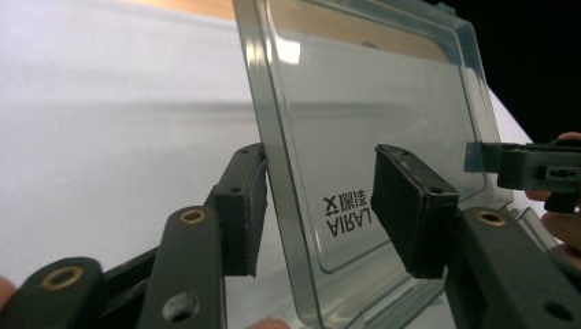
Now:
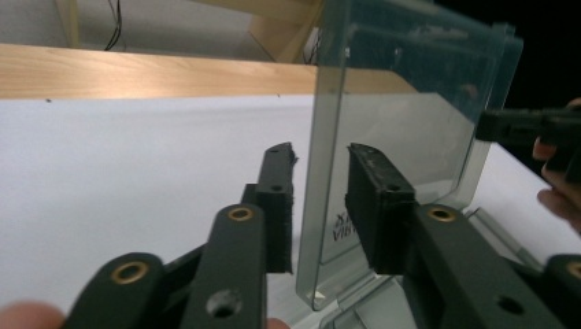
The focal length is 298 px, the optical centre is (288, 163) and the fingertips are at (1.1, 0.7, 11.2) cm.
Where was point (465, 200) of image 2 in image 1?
[504, 198]
